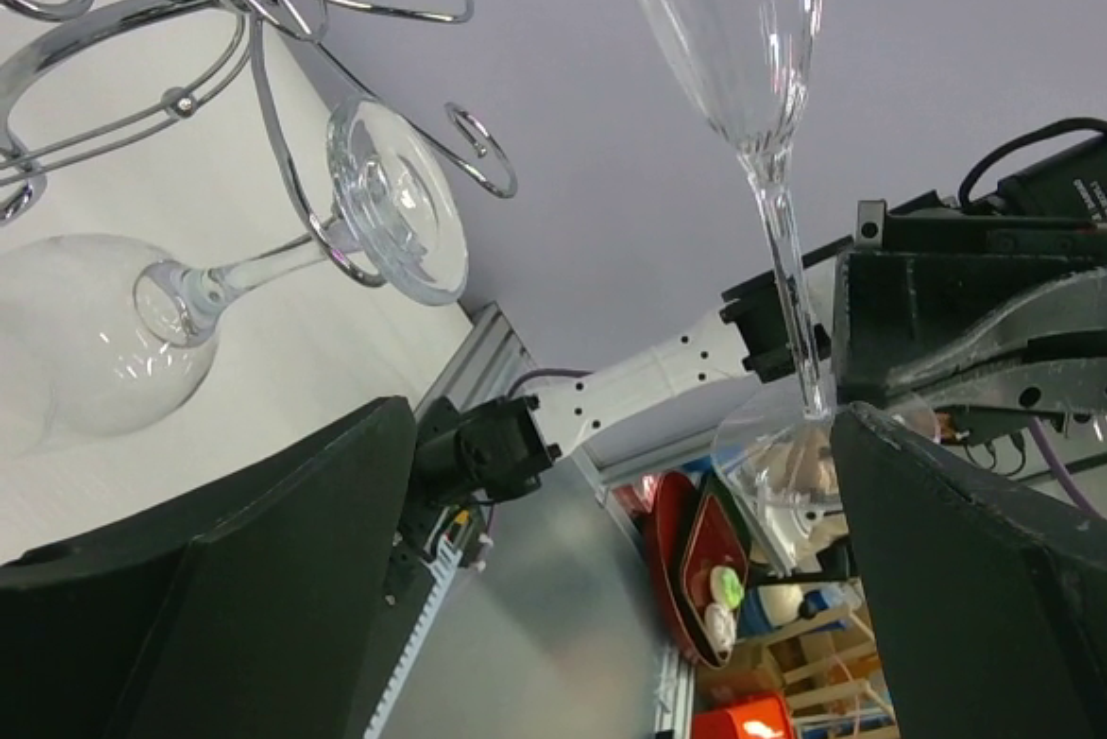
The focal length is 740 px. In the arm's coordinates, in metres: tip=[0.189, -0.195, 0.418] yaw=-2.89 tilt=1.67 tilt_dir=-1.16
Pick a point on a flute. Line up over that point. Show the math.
Flute: pixel (728, 0)
Going straight down, the gripper lands: left of the image
Error right in the image ≈ -0.045 m, ignoring height (the point only appears right of the landing spot because of the viewpoint)
Error up in the image ≈ 0.045 m
Image right, in the arm's axes = (cos(yaw), sin(yaw)) = (cos(-2.89), sin(-2.89)) = (-0.969, -0.249)
Image up, in the arm's axes = (-sin(yaw), cos(yaw)) = (0.249, -0.969)
Move = error right × image right + error up × image up = -0.045 × (-0.969, -0.249) + 0.045 × (0.249, -0.969) = (0.055, -0.032) m
Goal = tip + move = (0.189, -0.195) + (0.055, -0.032) = (0.244, -0.227) m
Length of the move = √(0.055² + (-0.032)²) = 0.064 m
Lined up before moving (within 0.02 m)? 0.064 ≥ 0.02, so no
